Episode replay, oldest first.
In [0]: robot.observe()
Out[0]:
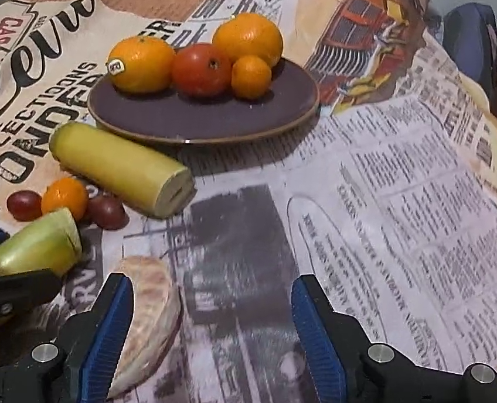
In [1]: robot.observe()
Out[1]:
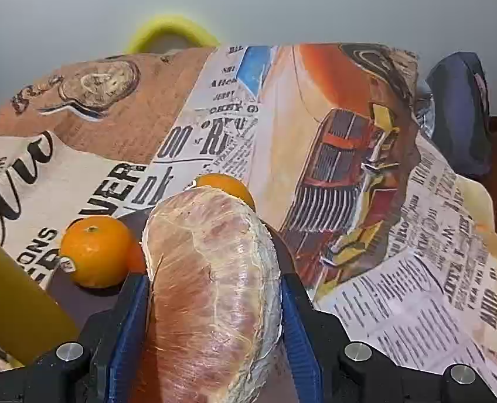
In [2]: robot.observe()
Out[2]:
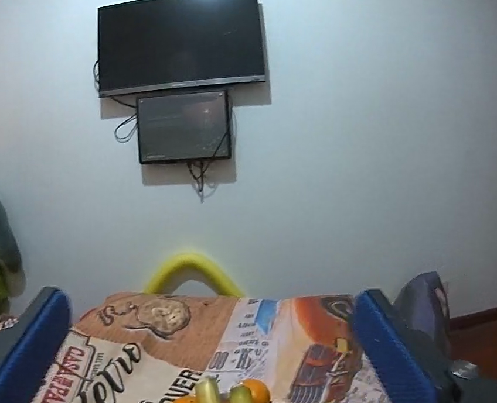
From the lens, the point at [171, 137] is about one hundred forty-eight centimetres away.
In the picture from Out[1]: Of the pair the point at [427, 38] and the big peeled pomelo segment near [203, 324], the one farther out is the point at [427, 38].
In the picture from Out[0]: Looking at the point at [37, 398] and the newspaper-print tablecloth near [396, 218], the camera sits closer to the point at [37, 398].
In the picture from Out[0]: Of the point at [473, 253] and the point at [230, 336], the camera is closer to the point at [230, 336].
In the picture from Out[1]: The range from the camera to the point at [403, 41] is one hundred twenty centimetres.
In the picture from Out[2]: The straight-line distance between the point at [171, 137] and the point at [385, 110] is ninety-seven centimetres.
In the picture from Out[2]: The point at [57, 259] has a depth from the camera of one hundred sixty-two centimetres.
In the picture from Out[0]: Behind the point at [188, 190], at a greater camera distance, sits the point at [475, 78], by eighty-five centimetres.
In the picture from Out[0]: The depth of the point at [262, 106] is thirty centimetres.
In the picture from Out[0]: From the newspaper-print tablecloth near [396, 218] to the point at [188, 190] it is fourteen centimetres.
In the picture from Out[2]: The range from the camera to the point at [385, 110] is one hundred fifty-four centimetres.
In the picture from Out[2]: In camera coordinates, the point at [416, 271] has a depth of one hundred sixty-four centimetres.
